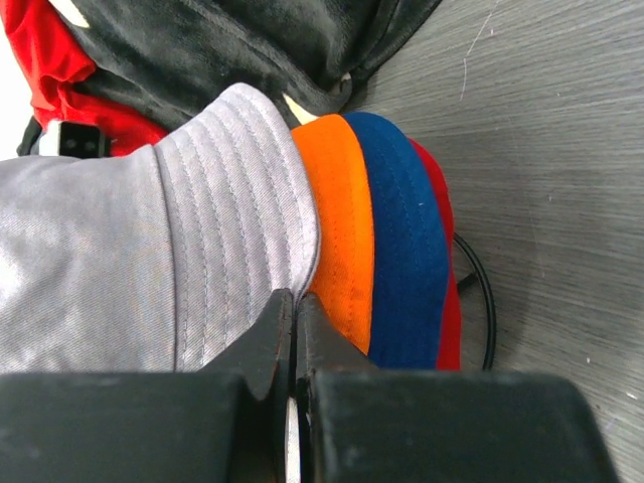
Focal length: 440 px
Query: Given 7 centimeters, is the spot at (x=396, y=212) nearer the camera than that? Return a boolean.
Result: false
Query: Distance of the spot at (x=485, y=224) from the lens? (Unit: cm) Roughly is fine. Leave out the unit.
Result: 27
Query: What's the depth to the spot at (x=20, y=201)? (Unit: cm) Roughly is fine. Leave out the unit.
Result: 14
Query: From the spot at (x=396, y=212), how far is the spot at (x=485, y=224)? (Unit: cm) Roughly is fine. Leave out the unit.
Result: 14
